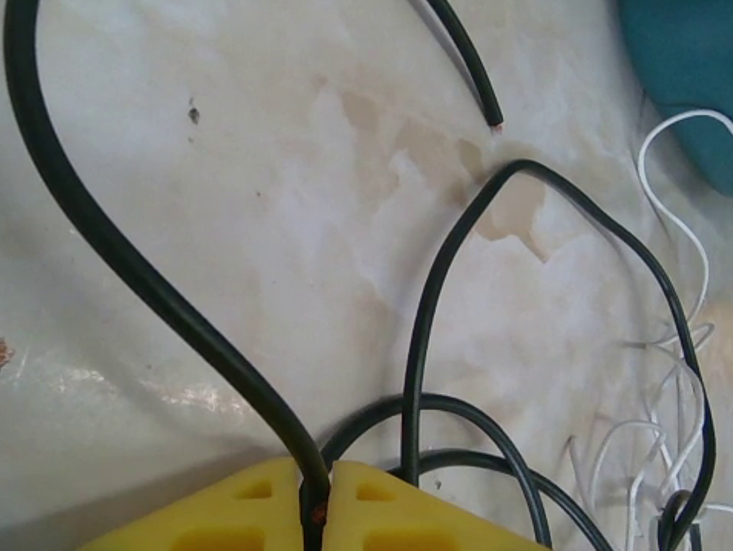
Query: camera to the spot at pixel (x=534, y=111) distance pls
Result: 6.4 inches
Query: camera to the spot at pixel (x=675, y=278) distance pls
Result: 9.4 inches
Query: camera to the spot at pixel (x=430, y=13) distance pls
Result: 5.1 inches
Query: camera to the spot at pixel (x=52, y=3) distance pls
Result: 2.8 inches
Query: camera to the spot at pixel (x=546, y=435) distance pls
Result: 6.4 inches
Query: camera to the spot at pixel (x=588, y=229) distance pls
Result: 7.2 inches
